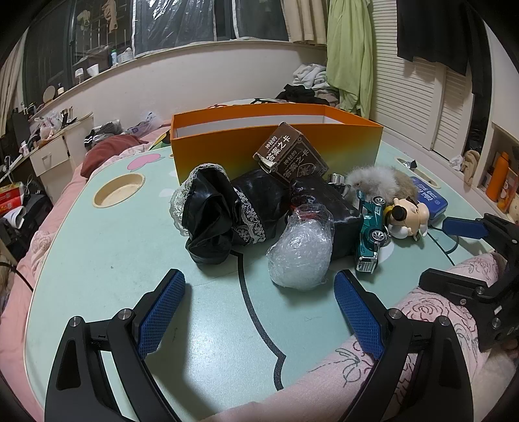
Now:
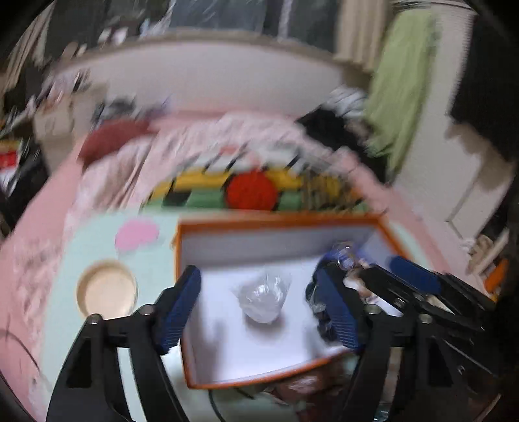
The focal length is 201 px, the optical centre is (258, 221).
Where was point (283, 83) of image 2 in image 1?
[249, 75]
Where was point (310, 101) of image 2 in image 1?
[277, 84]
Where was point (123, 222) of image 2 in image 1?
[133, 159]
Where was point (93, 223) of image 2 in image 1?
[109, 167]
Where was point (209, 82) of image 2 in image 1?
[183, 90]
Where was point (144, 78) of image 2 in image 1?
[124, 101]
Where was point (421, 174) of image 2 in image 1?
[394, 117]
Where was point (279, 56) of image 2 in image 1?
[239, 52]
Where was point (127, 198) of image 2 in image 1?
hidden
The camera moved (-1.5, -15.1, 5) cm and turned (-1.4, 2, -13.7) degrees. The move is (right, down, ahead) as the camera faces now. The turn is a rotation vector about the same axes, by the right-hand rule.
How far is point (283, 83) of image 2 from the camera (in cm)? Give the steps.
Same point in image 1: (249, 75)
Lens distortion: too large to triangulate
Depth ≈ 100.3 cm
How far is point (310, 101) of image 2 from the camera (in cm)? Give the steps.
Same point in image 1: (277, 84)
Lens distortion: too large to triangulate
Depth ≈ 108.4 cm
